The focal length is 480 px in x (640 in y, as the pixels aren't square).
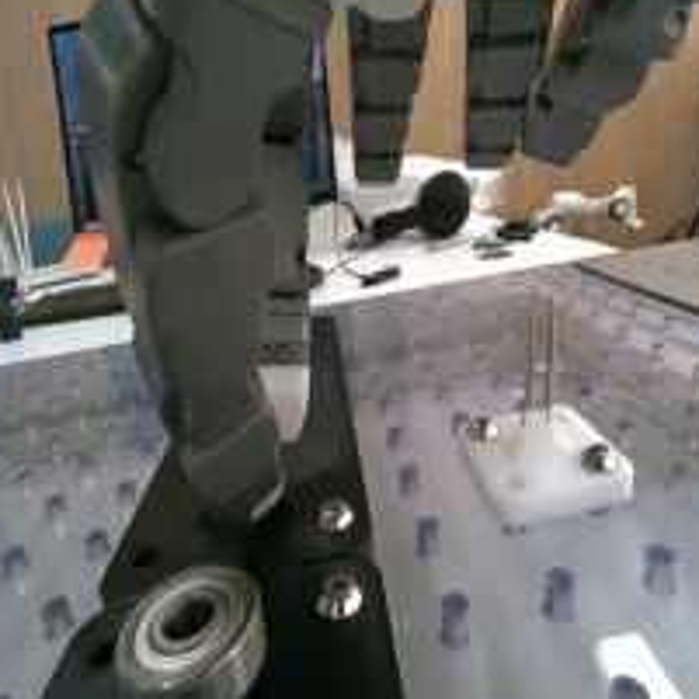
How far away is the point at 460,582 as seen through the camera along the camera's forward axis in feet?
0.375

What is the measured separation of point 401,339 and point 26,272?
1196 millimetres

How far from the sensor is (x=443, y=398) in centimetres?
19.8

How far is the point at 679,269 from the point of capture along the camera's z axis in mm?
309

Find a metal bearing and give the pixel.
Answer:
(189, 638)

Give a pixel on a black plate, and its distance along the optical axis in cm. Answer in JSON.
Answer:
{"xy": [342, 652], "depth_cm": 9.2}

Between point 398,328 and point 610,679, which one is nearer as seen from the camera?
point 610,679

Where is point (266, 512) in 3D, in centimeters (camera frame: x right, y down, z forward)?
(-2.3, 3.4, 13.2)

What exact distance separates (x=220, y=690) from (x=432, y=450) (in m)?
0.104

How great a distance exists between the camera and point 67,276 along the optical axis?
1.218m

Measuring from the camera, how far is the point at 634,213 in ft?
7.923

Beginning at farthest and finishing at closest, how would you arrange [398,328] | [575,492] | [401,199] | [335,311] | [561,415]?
[401,199], [335,311], [398,328], [561,415], [575,492]

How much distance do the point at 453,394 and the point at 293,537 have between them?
98mm

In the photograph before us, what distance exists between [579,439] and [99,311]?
0.814 metres

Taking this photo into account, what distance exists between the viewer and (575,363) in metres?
0.207

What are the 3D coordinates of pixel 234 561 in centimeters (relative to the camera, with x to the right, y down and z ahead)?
(-2.9, 4.0, 12.0)

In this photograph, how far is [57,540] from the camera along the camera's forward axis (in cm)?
15.5

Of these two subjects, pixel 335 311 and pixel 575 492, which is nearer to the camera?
pixel 575 492

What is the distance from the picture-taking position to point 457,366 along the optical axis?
0.225 m
